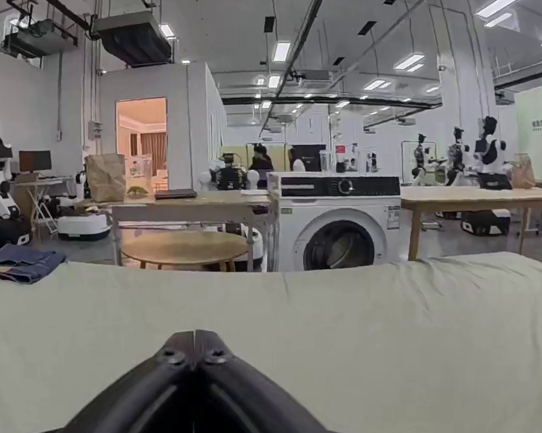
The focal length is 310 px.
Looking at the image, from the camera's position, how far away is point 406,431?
1.052 ft

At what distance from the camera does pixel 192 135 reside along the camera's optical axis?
6.037 metres

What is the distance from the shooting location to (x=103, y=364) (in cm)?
41.1

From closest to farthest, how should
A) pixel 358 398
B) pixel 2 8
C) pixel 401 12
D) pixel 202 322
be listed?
pixel 358 398
pixel 202 322
pixel 2 8
pixel 401 12

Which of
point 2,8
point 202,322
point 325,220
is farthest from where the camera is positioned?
point 2,8

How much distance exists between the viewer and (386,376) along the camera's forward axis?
44.2cm

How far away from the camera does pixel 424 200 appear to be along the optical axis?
55.60 inches

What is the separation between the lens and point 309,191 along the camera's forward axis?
4.472 ft

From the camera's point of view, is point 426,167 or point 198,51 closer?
point 426,167

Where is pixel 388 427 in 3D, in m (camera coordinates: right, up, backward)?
(0.167, -0.266, -0.333)

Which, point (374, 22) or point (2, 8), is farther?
point (374, 22)

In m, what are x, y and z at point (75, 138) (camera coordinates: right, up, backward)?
(-3.719, 1.513, -5.031)

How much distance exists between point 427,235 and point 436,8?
5280mm

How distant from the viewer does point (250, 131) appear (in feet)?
27.030

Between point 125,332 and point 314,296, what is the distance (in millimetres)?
453

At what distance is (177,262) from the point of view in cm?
146.1

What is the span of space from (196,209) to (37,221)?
3.644m

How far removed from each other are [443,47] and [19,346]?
25.862 ft

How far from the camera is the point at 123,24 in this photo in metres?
4.094

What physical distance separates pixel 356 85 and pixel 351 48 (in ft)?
4.557

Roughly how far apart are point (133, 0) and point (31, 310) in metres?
8.053

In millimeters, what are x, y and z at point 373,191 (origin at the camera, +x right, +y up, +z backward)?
(469, 108, -1390)

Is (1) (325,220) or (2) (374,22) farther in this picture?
(2) (374,22)
